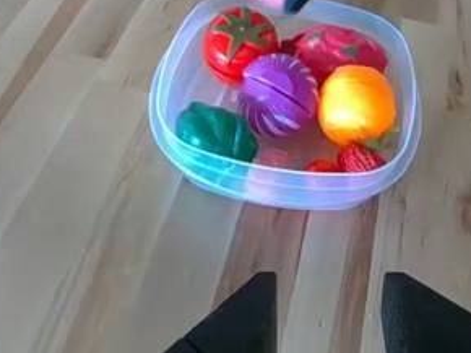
Question: For the strawberry @ 358,160 to have a larger x coordinate than the red tomato @ 242,33, which way must the x-axis increase across the image: right or left?
Answer: right

Question: Would shoving the strawberry @ 358,160 rightward bring it closer to the middle of the picture?
Answer: no

